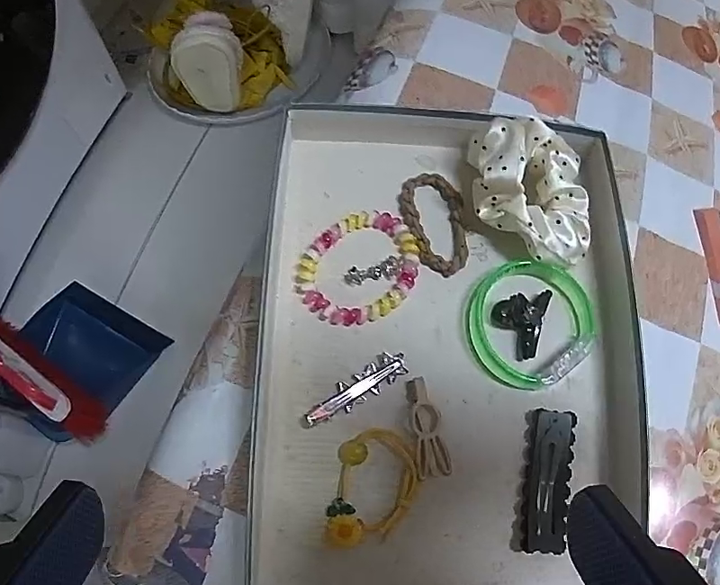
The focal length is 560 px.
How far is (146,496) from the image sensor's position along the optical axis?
0.292 m

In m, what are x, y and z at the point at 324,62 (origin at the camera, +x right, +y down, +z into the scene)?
(-0.071, -0.491, 1.114)

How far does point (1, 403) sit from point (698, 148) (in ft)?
2.989

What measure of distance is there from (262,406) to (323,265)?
93 mm

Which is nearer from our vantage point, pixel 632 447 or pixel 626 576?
pixel 626 576

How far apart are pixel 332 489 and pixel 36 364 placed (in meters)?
0.667

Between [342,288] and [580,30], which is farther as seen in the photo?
[580,30]

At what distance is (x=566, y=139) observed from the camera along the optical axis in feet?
1.128

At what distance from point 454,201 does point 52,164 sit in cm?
85.5

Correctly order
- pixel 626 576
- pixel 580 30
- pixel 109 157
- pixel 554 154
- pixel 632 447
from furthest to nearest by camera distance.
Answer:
pixel 109 157
pixel 580 30
pixel 554 154
pixel 632 447
pixel 626 576

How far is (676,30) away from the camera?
438 millimetres

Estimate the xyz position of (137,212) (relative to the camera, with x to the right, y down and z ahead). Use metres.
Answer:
(-0.422, -0.156, 0.993)

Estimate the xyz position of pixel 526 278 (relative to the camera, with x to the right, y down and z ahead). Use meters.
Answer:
(0.103, -0.009, 0.332)

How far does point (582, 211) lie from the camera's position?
32.4 centimetres

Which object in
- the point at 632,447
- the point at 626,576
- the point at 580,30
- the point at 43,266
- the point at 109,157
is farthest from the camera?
the point at 109,157

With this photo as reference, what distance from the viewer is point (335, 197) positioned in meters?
0.347

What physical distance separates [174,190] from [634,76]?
0.842 metres

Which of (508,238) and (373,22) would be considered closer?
(508,238)

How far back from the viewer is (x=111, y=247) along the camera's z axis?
0.966 meters

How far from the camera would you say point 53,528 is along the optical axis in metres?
0.081

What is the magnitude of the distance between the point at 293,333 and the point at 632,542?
249mm

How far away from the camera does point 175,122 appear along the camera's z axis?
3.499 ft

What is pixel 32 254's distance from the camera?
94.9 cm
